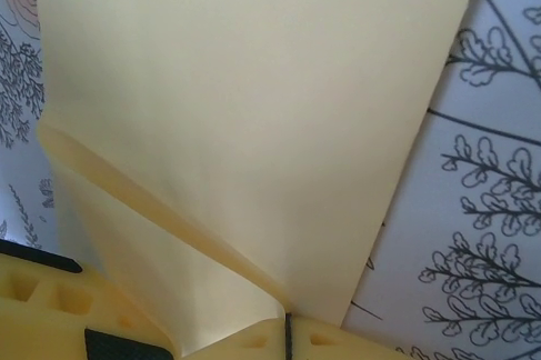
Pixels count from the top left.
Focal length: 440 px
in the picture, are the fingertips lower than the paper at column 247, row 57 Yes.
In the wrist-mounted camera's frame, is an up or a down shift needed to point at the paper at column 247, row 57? Shift up.
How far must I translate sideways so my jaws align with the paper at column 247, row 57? 0.007 m left to line up with the paper at column 247, row 57.
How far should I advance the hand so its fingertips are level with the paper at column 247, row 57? Around 0.006 m to go.
